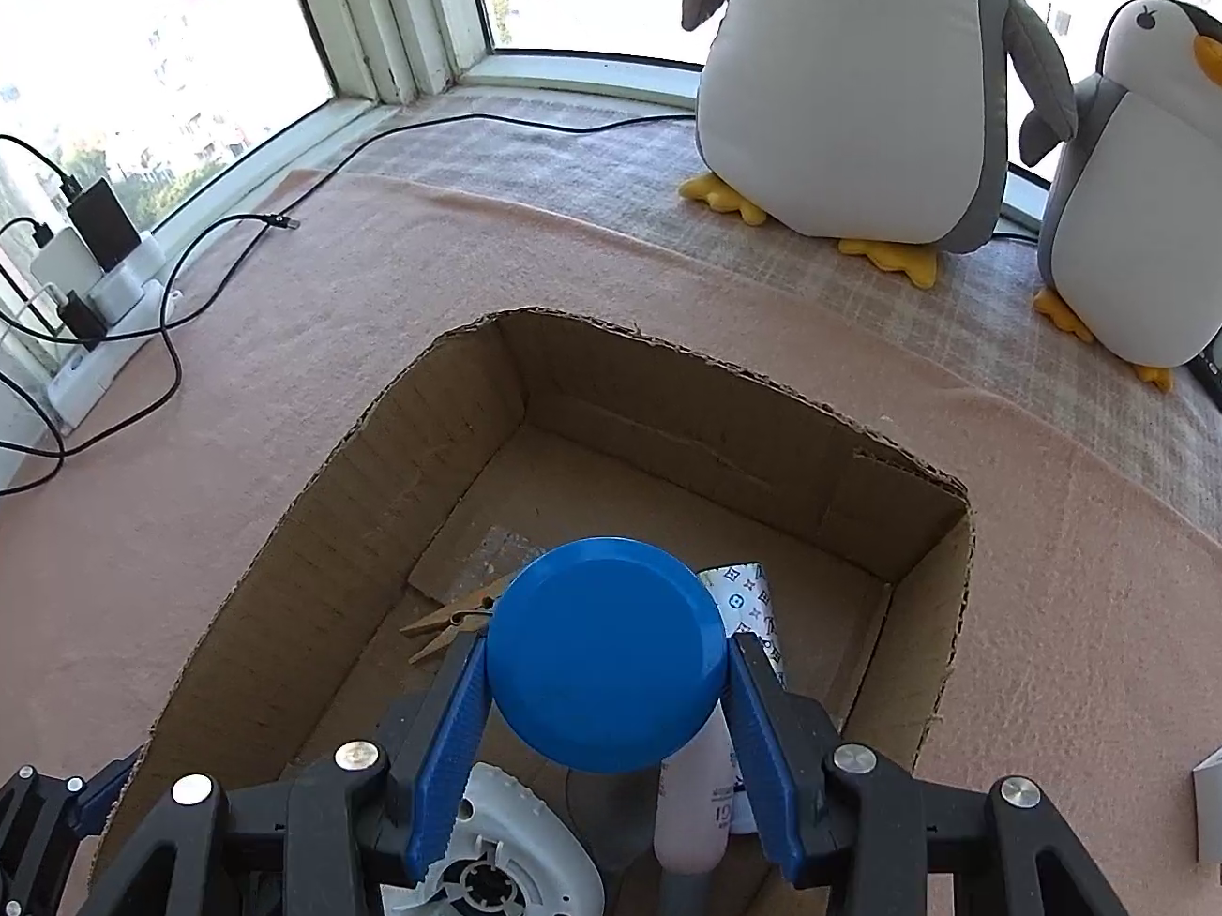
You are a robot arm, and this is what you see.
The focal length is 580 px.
Tell me which of the cardboard box and the blue round lid sits nearer to the lens.
Answer: blue round lid
How wide does the hand have to open to take the blue round lid? Give it in millimeters. Roughly is fine. Digits only.
Answer: 45
Quick check: how far is the cardboard box at column 531, row 431 from the blue round lid at column 603, row 642? Give it in millimeters. Roughly is fine. Digits only.
Answer: 134
